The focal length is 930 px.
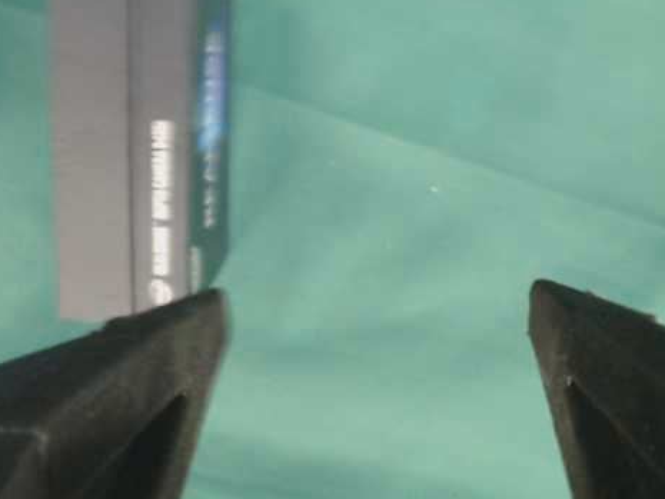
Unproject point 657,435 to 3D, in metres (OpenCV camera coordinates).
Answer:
(0.037, 0.021, 0.103)

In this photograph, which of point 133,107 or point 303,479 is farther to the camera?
point 303,479

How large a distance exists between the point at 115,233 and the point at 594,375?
0.876 feet

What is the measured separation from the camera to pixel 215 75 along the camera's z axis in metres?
0.39

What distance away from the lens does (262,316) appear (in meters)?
0.47

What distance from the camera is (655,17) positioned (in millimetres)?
409

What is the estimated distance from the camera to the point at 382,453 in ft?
1.60

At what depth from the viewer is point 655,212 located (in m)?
0.44

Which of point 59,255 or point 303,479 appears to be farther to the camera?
point 303,479

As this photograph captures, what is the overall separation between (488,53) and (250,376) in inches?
7.86

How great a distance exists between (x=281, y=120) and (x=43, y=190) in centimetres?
12.0

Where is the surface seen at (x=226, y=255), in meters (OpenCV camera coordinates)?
(-0.051, 0.003, 0.455)

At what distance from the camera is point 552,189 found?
0.44 m

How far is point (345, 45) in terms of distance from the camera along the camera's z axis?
426 mm

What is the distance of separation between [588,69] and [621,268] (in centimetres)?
9.8

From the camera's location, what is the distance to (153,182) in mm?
355

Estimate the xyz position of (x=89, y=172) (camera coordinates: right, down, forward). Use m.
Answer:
(-0.091, -0.029, 0.354)

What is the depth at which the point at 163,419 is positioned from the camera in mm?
136

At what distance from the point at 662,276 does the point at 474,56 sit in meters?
0.14

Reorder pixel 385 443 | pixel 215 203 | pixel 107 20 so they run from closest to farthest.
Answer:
pixel 107 20 → pixel 215 203 → pixel 385 443

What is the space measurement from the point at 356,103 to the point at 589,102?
10.7cm

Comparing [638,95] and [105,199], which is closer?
[105,199]

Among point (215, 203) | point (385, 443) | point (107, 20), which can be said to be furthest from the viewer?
point (385, 443)
